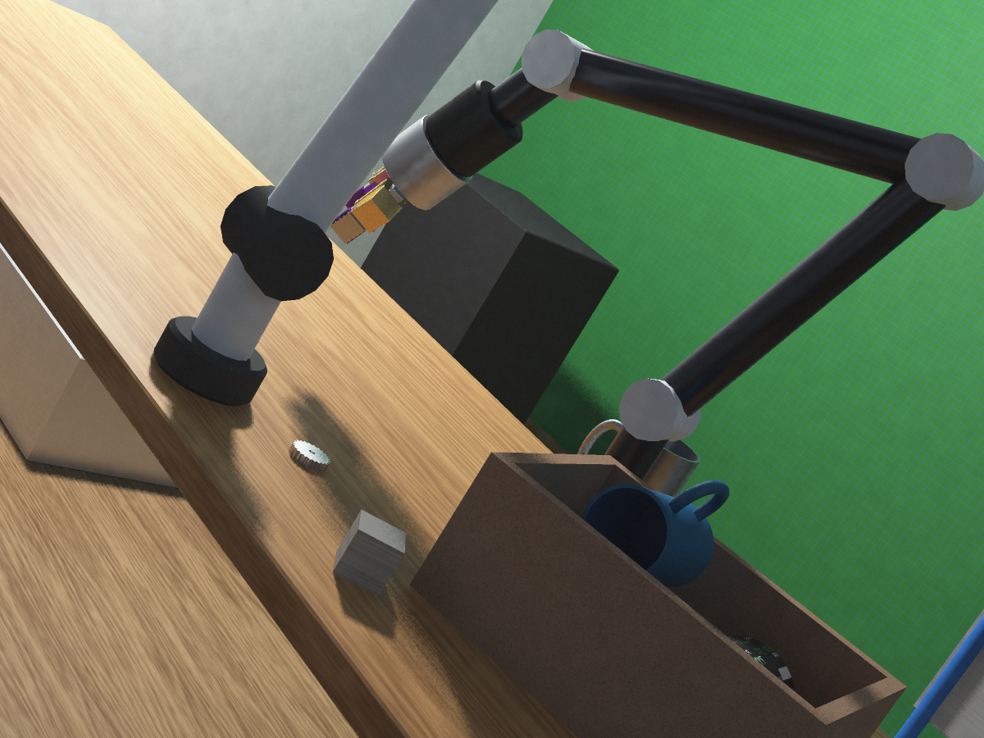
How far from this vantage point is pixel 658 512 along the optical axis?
3.864 ft

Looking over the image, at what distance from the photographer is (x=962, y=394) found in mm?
4205

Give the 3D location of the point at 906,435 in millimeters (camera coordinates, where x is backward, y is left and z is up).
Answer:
(-4287, -1180, -188)

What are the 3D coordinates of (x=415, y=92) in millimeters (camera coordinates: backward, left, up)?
(-1193, 61, 219)

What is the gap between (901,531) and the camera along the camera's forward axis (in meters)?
4.251

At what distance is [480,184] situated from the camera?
14.237 feet

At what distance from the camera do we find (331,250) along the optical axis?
47.87 inches

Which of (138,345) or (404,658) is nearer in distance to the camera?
(404,658)

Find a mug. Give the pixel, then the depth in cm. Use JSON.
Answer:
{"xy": [647, 527], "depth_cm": 117.9}

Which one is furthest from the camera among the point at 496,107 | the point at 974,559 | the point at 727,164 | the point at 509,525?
the point at 727,164

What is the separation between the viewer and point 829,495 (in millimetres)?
4402

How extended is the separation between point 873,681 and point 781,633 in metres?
0.078

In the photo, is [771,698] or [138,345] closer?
[771,698]

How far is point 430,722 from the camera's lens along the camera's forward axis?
3.090 feet

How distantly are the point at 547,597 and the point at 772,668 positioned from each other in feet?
0.589

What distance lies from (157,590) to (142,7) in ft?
7.243

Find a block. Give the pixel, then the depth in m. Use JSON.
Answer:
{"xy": [370, 553], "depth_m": 1.059}

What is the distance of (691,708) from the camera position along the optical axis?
0.999 m

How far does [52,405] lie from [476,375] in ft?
5.214
